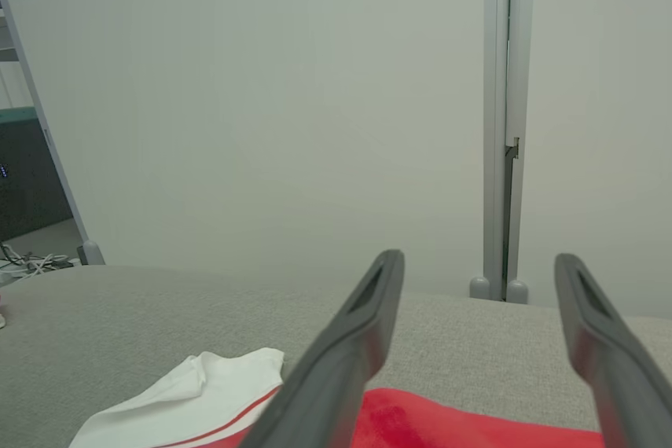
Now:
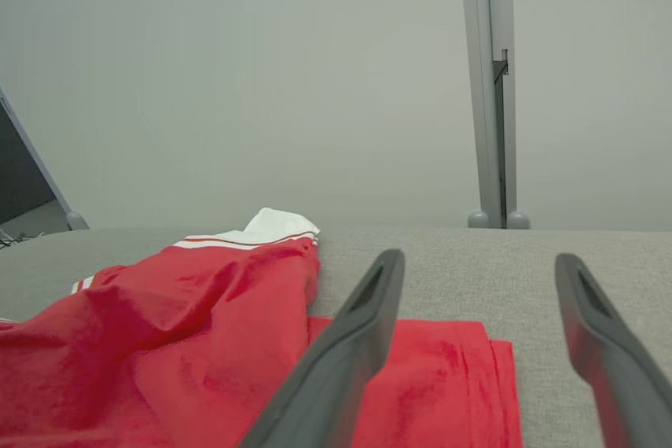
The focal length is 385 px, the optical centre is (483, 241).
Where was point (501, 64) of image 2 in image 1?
[513, 148]
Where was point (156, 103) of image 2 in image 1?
[191, 150]
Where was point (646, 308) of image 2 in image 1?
hidden
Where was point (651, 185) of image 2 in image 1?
[643, 266]
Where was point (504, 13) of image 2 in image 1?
[519, 107]
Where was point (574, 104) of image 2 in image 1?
[575, 188]
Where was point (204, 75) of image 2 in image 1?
[241, 131]
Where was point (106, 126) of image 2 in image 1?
[139, 165]
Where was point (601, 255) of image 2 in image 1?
hidden
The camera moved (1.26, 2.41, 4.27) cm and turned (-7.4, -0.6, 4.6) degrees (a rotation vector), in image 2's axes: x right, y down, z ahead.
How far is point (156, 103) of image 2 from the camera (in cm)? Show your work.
Same point in image 1: (191, 150)
Lens distortion: too large to triangulate
Depth ≈ 67.7 cm
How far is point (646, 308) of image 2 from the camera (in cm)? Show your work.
Same point in image 1: hidden, so can't triangulate
Depth ≈ 26.3 cm
